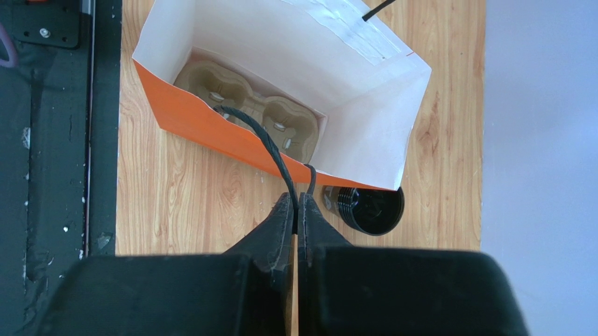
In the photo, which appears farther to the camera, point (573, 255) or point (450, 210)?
point (450, 210)

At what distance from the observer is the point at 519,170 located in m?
0.585

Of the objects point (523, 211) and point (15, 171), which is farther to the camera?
point (523, 211)

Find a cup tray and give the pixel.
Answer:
(245, 105)

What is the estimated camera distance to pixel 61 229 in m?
0.403

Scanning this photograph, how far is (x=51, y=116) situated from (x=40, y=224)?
0.474 feet

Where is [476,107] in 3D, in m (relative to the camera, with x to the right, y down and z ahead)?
(0.394, -0.130, 0.650)

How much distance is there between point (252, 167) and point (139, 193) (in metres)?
0.171

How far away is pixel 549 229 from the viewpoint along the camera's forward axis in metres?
0.534

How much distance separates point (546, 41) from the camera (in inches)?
21.54

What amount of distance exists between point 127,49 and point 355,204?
418 millimetres

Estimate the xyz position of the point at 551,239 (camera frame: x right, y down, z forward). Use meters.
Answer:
(0.456, 0.129, 0.531)

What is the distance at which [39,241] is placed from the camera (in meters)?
0.394

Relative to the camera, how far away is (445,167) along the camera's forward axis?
623 mm

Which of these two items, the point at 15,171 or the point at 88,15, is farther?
the point at 88,15

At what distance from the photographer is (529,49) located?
57.2 cm

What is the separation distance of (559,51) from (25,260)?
89.1 cm

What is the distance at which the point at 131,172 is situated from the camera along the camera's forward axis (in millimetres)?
433
